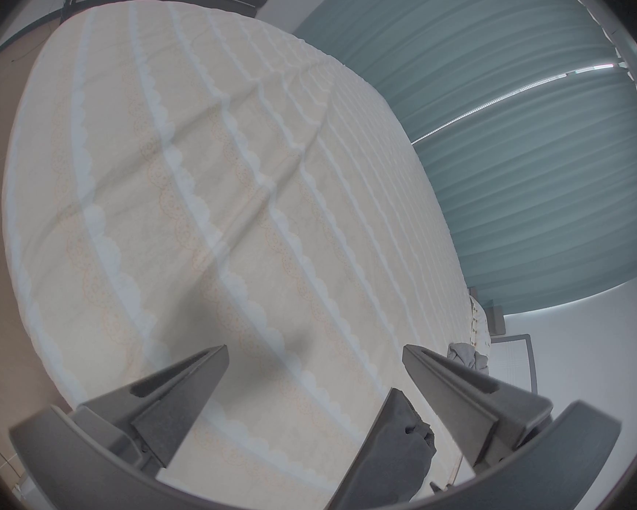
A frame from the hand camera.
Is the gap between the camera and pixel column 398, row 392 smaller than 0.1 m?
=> no
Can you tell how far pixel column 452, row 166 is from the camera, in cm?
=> 115.6 cm
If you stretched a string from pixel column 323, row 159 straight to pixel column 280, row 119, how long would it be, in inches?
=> 3.4 in
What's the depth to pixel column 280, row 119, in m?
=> 0.226 m
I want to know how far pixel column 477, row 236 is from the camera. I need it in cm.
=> 124.0 cm
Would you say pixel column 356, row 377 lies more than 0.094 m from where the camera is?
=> yes
